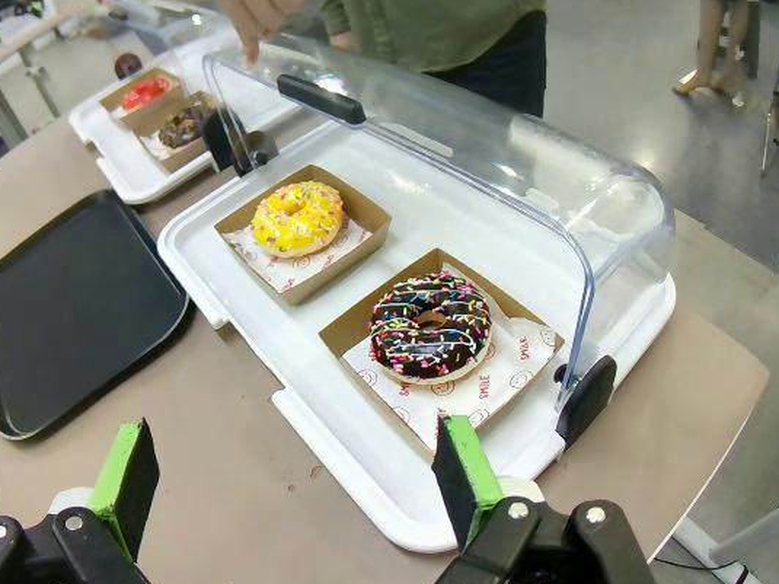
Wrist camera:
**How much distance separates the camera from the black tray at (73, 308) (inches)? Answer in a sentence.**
Seen from the camera, the black tray at (73, 308) lies at a depth of 22.1 inches.

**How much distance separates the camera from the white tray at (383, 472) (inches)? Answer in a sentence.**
Seen from the camera, the white tray at (383, 472) lies at a depth of 13.8 inches.

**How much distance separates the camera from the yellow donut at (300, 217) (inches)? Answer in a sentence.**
Seen from the camera, the yellow donut at (300, 217) lies at a depth of 19.6 inches.

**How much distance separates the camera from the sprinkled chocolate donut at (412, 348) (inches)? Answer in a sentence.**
Seen from the camera, the sprinkled chocolate donut at (412, 348) lies at a depth of 14.6 inches.

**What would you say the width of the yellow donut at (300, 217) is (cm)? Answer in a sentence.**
A gripper closing on the yellow donut at (300, 217) needs an opening of about 9.0 centimetres.

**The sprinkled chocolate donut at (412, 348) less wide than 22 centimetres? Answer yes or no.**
Yes

